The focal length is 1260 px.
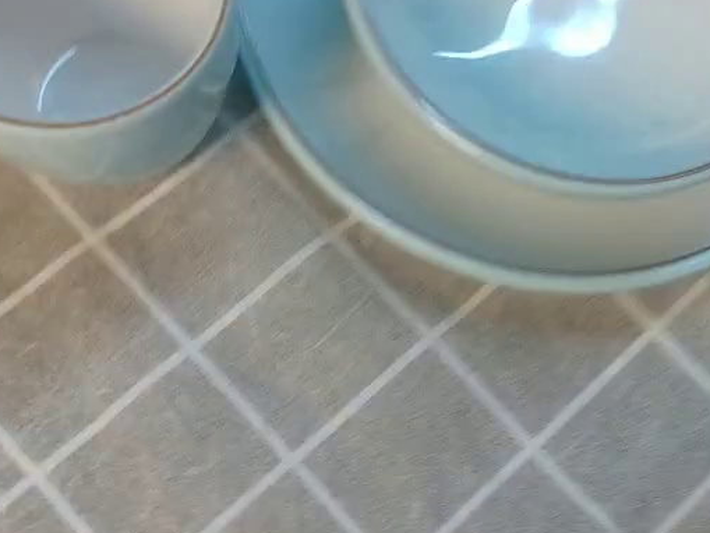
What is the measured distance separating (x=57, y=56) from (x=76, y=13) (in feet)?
0.042

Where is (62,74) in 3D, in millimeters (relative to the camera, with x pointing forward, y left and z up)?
(351, 77, 51)

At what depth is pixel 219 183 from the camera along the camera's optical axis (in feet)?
1.142

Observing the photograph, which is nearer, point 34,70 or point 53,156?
point 53,156

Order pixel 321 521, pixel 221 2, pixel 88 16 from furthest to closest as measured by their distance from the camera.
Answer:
pixel 88 16 > pixel 321 521 > pixel 221 2

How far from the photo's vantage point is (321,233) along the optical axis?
34.3cm

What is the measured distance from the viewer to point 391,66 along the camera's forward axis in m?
0.305

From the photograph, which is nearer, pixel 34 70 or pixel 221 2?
pixel 221 2

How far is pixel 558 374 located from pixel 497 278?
33mm

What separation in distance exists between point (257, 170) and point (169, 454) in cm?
7.9

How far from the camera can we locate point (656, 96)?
1.133 ft

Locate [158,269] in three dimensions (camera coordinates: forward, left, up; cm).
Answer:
(34.1, 5.1, -0.1)

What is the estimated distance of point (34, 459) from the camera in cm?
32.6

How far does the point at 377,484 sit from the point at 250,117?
0.351 ft

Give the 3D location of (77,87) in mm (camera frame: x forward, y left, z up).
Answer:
(351, 74, 48)

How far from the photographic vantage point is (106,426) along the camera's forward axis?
0.328 m

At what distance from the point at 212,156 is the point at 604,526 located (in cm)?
14.4

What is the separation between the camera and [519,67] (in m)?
0.349

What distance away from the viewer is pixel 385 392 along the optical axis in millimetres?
331

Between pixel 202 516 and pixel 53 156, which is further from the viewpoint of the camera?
pixel 202 516

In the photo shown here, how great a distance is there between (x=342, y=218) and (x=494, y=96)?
5.3cm

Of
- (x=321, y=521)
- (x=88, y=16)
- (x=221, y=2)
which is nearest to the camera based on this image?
(x=221, y=2)

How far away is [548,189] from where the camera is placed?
0.305m
